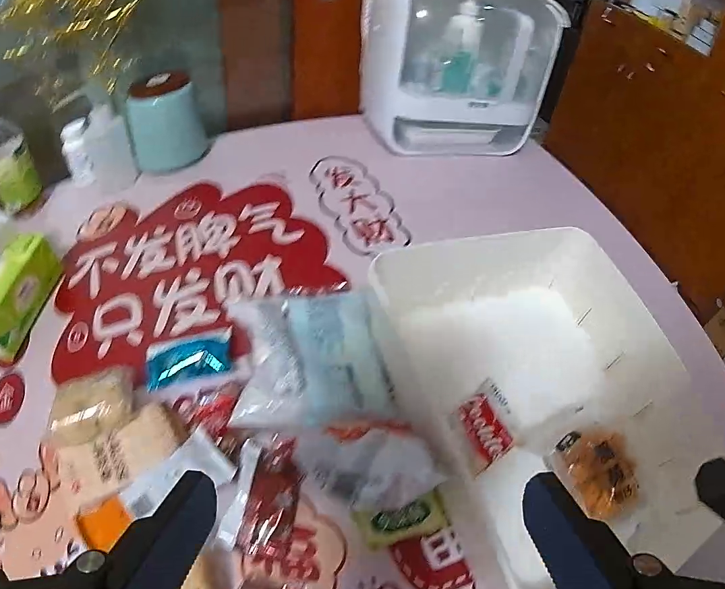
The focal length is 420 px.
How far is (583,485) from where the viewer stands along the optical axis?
0.866ft

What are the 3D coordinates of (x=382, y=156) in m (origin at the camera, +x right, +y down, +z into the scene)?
(0.030, -0.208, 0.599)

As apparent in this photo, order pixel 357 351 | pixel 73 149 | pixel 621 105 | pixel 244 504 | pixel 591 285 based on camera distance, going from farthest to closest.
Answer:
pixel 621 105 → pixel 73 149 → pixel 591 285 → pixel 357 351 → pixel 244 504

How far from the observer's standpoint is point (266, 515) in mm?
259

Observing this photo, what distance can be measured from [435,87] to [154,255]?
0.423 metres

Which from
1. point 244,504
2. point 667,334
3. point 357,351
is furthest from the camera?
point 667,334

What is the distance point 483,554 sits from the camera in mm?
212

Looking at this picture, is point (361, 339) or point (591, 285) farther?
point (591, 285)

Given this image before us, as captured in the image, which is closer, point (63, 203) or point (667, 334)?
point (667, 334)

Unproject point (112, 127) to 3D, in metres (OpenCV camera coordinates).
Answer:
(-0.334, -0.244, 0.460)

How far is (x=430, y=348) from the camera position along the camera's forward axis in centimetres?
37.6

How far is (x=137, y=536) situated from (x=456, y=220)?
0.495 m

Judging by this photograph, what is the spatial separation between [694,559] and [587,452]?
200 millimetres

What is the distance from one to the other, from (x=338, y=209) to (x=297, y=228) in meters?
0.060

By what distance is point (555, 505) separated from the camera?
0.273ft

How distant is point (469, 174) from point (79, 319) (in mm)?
548

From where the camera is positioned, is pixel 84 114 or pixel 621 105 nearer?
pixel 84 114

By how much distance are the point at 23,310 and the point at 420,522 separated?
445 millimetres

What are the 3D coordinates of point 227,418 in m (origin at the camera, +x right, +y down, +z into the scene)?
(-0.101, 0.089, 0.287)

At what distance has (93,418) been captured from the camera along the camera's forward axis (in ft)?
0.892

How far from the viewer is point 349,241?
0.466 meters

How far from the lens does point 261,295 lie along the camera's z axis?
40.6 centimetres

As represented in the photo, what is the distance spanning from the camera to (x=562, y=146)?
2.027 meters
